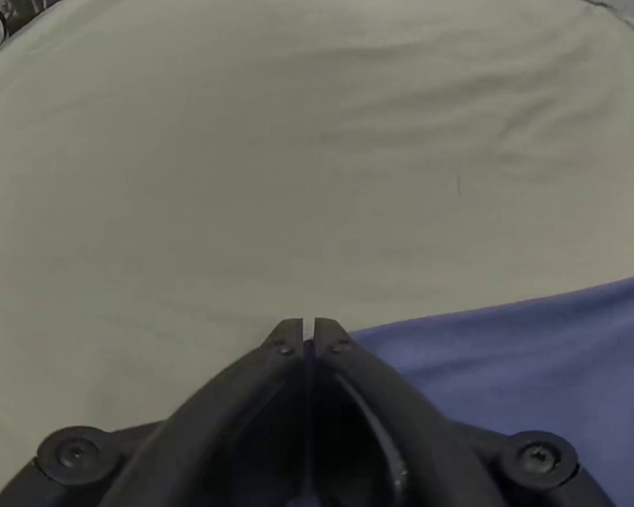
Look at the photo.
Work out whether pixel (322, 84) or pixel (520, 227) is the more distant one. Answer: pixel (322, 84)
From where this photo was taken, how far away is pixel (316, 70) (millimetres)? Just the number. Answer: 248
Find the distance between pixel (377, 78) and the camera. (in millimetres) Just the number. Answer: 238
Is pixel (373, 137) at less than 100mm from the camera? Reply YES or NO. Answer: NO
